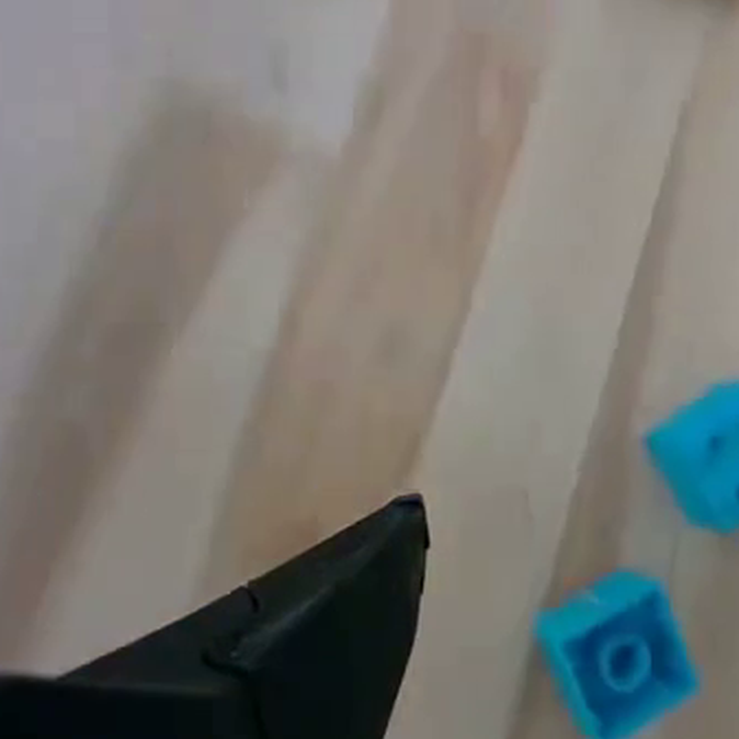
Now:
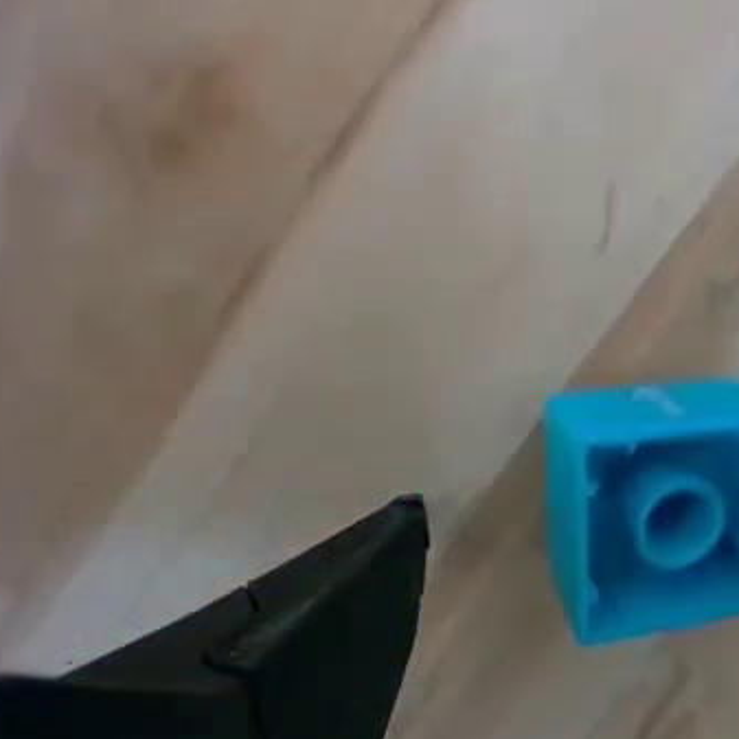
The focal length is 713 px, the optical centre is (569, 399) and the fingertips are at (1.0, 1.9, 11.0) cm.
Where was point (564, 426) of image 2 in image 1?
[546, 636]
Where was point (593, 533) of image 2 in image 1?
[582, 687]
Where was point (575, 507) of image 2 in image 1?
[568, 676]
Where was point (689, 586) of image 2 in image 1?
[647, 698]
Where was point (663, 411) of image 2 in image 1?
[595, 605]
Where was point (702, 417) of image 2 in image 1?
[615, 602]
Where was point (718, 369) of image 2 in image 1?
[620, 566]
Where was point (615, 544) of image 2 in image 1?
[597, 688]
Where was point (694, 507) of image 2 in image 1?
[632, 652]
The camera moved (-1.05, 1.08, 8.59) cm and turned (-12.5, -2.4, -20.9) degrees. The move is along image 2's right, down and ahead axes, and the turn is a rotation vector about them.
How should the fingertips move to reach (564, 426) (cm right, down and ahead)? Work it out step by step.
Match in image 1: (546, 636)
Lens distortion: small
Without the rotation = (546, 636) rotated by (12.5, 2.4, 20.9) degrees = (524, 458)
Disparity in x = 524 - 564 = -40 px
Pixels from centre = 524 - 569 = -45 px
Depth = (focal length · move right - pixels from centre · move ahead) / disparity = (713 · (-1.05) - (-45) · 8.59) / (-40) = (-748.65 - (-386.55)) / (-40) = -362.1 / (-40) = 9.1 cm
Right of the camera = (x - centre x) · depth / focal length = (564 - 569) · 9.1 / 713 = -0.1 cm
Down from the camera = (y - centre y) · depth / focal length = (426 - 399) · 9.1 / 713 = 0.3 cm
Offset = (right, down, depth) - fingertips = (-0.1, 0.3, 9.1) - (1.0, 1.9, 11.0) = (-1.1, -1.6, -1.9) cm
Between the fingers? no
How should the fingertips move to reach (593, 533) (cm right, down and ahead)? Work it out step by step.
Match in image 1: (582, 687)
Lens distortion: small
Without the rotation = (582, 687) rotated by (12.5, 2.4, 20.9) degrees = (539, 513)
Disparity in x = 539 - 593 = -54 px
Pixels from centre = 539 - 569 = -30 px
Depth = (focal length · move right - pixels from centre · move ahead) / disparity = (713 · (-1.05) - (-30) · 8.59) / (-54) = (-748.65 - (-257.7)) / (-54) = -490.95 / (-54) = 9.1 cm
Right of the camera = (x - centre x) · depth / focal length = (593 - 569) · 9.1 / 713 = 0.3 cm
Down from the camera = (y - centre y) · depth / focal length = (533 - 399) · 9.1 / 713 = 1.7 cm
Offset = (right, down, depth) - fingertips = (0.3, 1.7, 9.1) - (1.0, 1.9, 11.0) = (-0.7, -0.2, -1.9) cm
Between the fingers? yes
